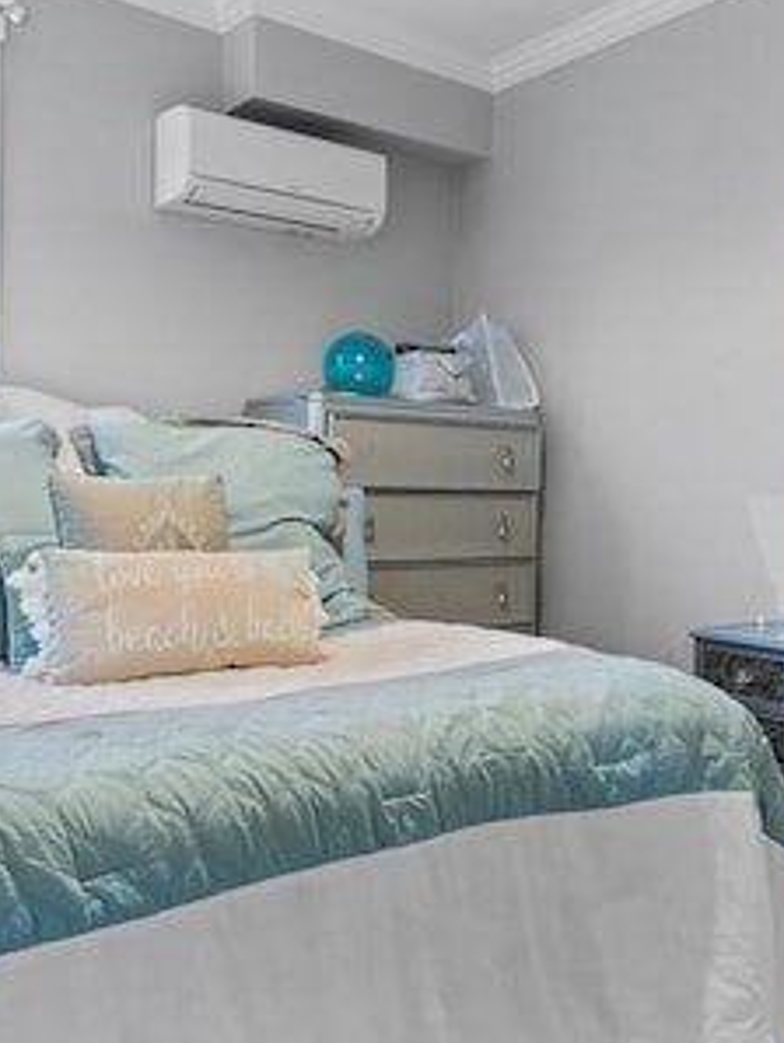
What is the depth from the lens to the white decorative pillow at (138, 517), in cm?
220.1
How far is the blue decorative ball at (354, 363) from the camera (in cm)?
361.5
